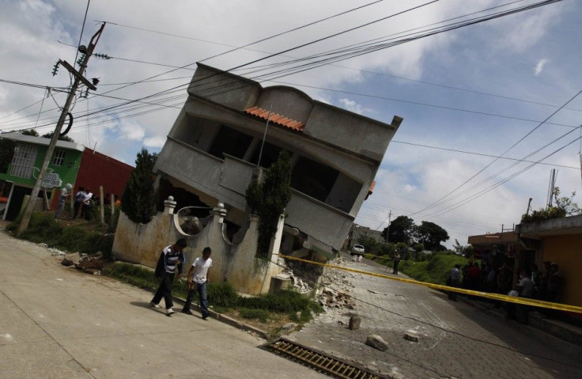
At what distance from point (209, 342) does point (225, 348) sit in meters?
0.34

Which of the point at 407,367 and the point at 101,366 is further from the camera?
the point at 407,367

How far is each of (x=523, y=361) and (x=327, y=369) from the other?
446cm

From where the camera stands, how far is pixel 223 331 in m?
7.21

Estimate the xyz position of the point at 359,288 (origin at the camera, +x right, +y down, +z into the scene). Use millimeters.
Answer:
(2721, 3931, 14961)

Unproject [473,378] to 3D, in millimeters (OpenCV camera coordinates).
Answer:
(3004, 3115, 6199)

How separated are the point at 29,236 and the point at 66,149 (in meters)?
7.99

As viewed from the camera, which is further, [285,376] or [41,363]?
[285,376]

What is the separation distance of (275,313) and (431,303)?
760cm

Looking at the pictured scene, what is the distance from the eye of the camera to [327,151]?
12062mm

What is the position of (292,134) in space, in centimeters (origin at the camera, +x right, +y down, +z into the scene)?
(4, -178, 1229)

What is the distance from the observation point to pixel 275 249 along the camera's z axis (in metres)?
10.1

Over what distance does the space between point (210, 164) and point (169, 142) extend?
7.04 feet

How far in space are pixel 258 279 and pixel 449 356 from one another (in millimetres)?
4599

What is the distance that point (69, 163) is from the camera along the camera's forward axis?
841 inches

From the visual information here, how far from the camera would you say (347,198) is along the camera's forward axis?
13.0 meters

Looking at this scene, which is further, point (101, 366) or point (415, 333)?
point (415, 333)

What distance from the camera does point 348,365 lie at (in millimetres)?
6066

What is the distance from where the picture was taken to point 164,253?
26.0 feet

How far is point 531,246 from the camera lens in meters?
13.5

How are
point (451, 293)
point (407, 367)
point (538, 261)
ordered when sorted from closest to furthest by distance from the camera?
point (407, 367), point (538, 261), point (451, 293)

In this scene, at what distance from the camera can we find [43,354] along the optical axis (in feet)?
14.1

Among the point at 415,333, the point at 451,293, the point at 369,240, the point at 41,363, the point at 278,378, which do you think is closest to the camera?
the point at 41,363
